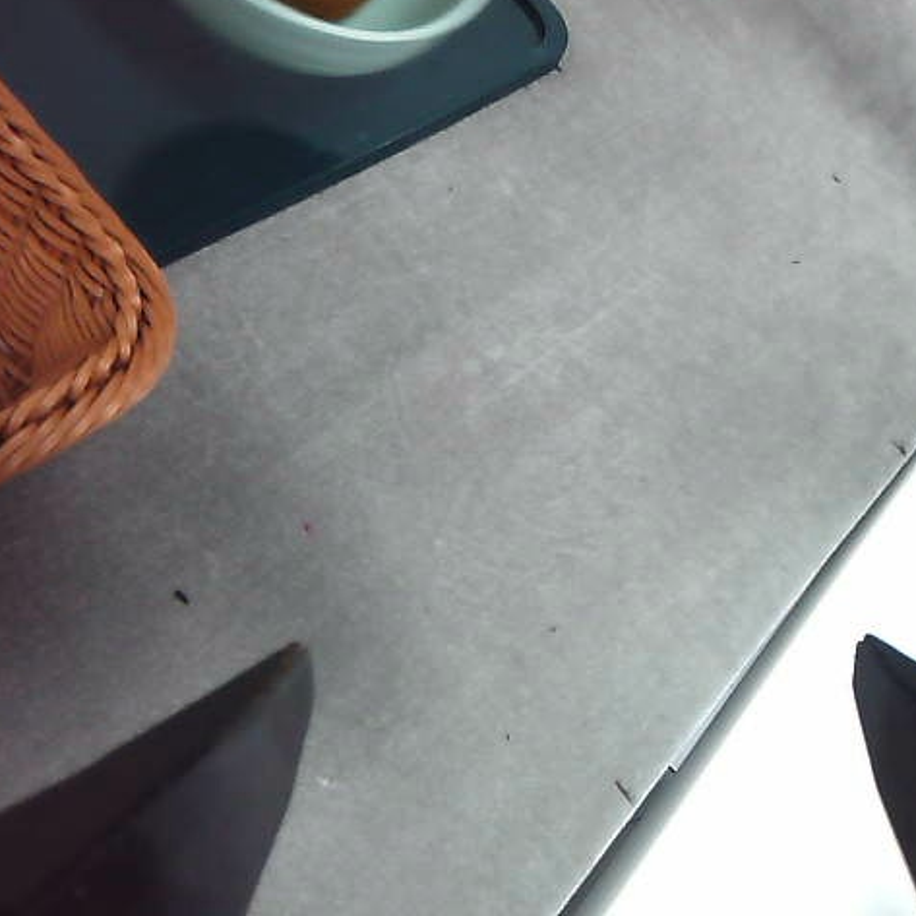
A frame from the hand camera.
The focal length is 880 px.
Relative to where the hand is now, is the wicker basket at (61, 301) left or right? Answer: Left
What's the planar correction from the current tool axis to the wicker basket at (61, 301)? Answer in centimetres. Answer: 14.9 cm left / 2.4 cm up
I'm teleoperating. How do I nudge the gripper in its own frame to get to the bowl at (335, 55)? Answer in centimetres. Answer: 8.1 cm left / 9.1 cm up / 20.5 cm forward
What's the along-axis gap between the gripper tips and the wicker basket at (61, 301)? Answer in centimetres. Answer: 14.3 cm
